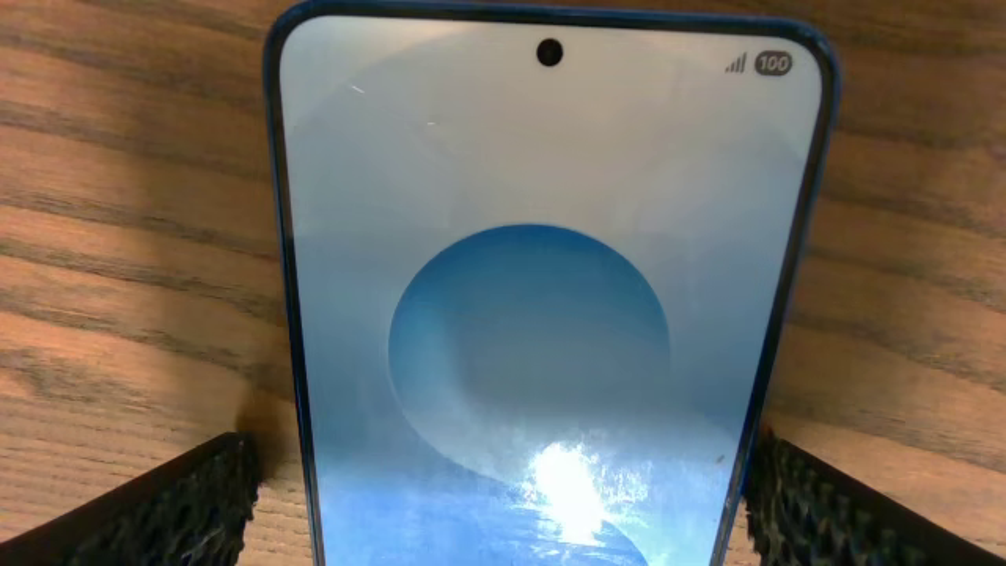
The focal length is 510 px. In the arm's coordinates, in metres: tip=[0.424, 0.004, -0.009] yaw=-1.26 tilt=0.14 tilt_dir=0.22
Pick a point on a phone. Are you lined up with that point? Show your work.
Phone: at (546, 162)
Spot straight below the gripper: (502, 464)
Offset right in the picture ≈ 0.005 m
Offset up in the picture ≈ 0.055 m
Picture right, in the arm's axes = (cos(yaw), sin(yaw)) = (cos(-1.26), sin(-1.26)) = (0.306, -0.952)
Picture up, in the arm's axes = (-sin(yaw), cos(yaw)) = (0.952, 0.306)
Move = offset right × picture right + offset up × picture up = 0.005 × (0.306, -0.952) + 0.055 × (0.952, 0.306) = (0.054, 0.012) m
Goal = tip + move = (0.424, 0.004) + (0.054, 0.012) = (0.478, 0.016) m
Distance to move = √(0.054² + 0.012²) = 0.055 m
Lined up (within 0.02 m)? 0.055 ≥ 0.02, so no
